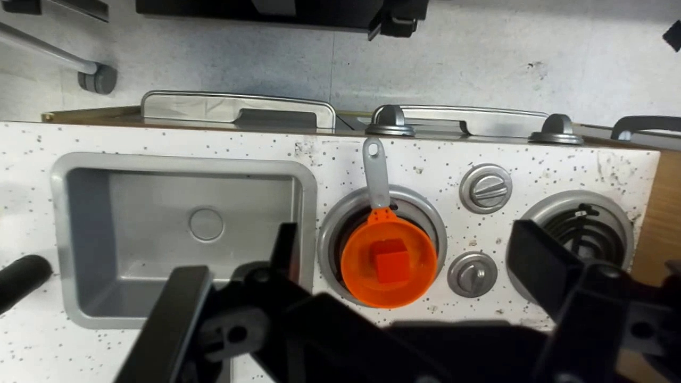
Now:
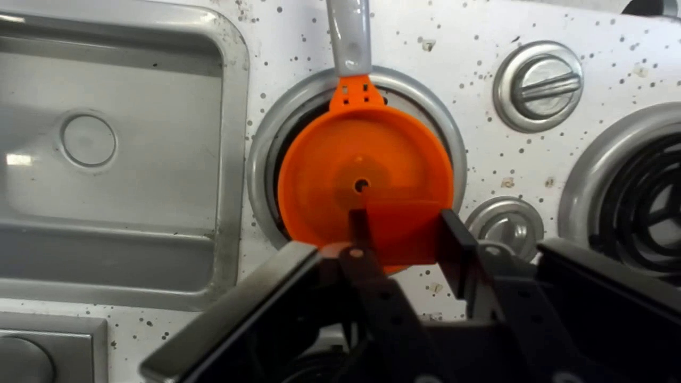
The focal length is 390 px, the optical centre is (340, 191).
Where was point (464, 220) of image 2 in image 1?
[447, 267]
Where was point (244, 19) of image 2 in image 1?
[313, 165]
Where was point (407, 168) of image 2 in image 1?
[411, 246]
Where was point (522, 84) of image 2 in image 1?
[475, 190]
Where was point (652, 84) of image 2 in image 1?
[554, 181]
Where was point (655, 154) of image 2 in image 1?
[559, 223]
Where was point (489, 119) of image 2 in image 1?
[458, 208]
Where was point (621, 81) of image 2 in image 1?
[535, 181]
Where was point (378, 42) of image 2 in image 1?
[390, 171]
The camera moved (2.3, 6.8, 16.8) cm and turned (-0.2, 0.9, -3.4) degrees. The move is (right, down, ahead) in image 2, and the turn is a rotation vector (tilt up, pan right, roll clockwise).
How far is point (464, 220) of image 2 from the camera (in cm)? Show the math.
Same point in image 1: (447, 267)
Lens distortion: small
With the camera's turn undone = (447, 267) rotated by (0.2, -0.9, 3.4) degrees = (436, 271)
Shift in y = 271 - 220 = 51 px
Pixels from centre = 271 - 191 = 80 px
Depth = (focal length · move down - pixels from centre · move ahead) / shift = (390 · 6.8 - 80 · 16.8) / 51 = (2652 - 1344) / 51 = 1308 / 51 = 25.6 cm
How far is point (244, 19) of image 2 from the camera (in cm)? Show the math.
Same point in image 1: (313, 165)
Lens distortion: small
With the camera's turn undone = (313, 165) rotated by (0.2, -0.9, 3.4) degrees = (308, 162)
Shift in y = 162 - 19 = 143 px
Pixels from centre = 162 - 191 = -29 px
Depth = (focal length · move down - pixels from centre · move ahead) / shift = (390 · 6.8 - (-29) · 16.8) / 143 = (2652 - (-487.2)) / 143 = 3139.2 / 143 = 22.0 cm
